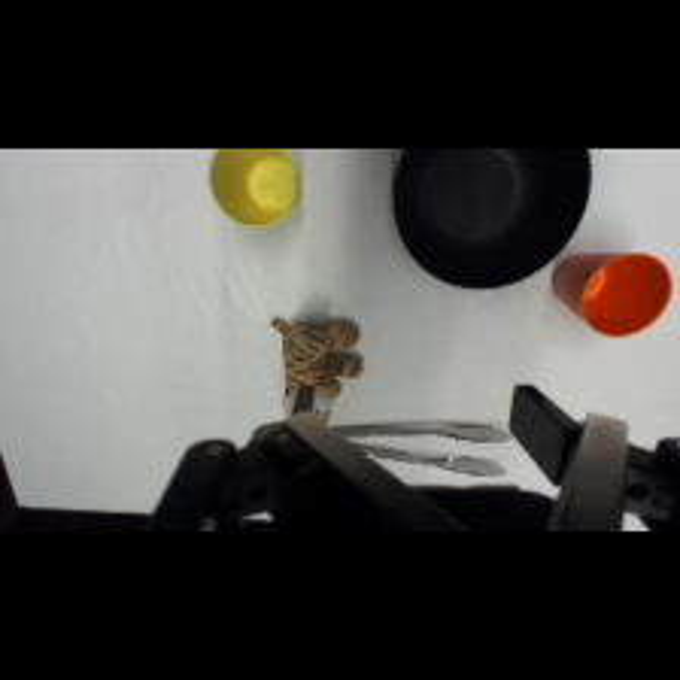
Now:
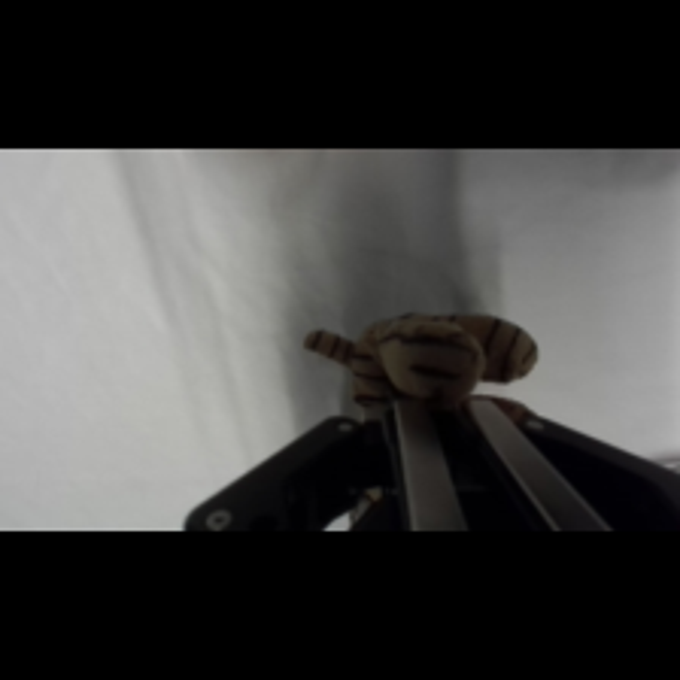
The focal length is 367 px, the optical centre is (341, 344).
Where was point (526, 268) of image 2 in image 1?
[387, 318]
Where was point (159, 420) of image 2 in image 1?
[192, 353]
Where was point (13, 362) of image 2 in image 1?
[120, 308]
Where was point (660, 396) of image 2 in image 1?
[442, 390]
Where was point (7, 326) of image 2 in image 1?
[121, 290]
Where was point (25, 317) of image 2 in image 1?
[132, 287]
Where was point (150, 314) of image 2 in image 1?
[199, 300]
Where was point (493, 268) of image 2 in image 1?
[372, 314]
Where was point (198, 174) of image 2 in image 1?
[238, 240]
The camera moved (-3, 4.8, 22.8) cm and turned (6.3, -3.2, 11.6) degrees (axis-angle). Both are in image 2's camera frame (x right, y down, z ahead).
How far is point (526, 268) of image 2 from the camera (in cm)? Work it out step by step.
Match in image 1: (387, 318)
Lens distortion: small
Corrected for the turn = (387, 318) rotated by (-6.3, 3.2, -11.6) degrees = (406, 347)
Disparity in x = 406 - 526 = -120 px
Pixels from centre = 406 - 341 = 65 px
Depth = (focal length · move right - pixels from centre · move ahead) / disparity = (367 · (-3) - 65 · 22.8) / (-120) = (-1101 - 1482) / (-120) = -2583 / (-120) = 21.5 cm
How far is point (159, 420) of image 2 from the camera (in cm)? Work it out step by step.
Match in image 1: (192, 353)
Lens distortion: small
Corrected for the turn = (192, 353) rotated by (-6.3, 3.2, -11.6) degrees = (222, 420)
Disparity in x = 222 - 159 = 63 px
Pixels from centre = 222 - 341 = -119 px
Depth = (focal length · move right - pixels from centre · move ahead) / disparity = (367 · (-3) - (-119) · 22.8) / 63 = (-1101 - (-2713.2)) / 63 = 1612.2 / 63 = 25.6 cm
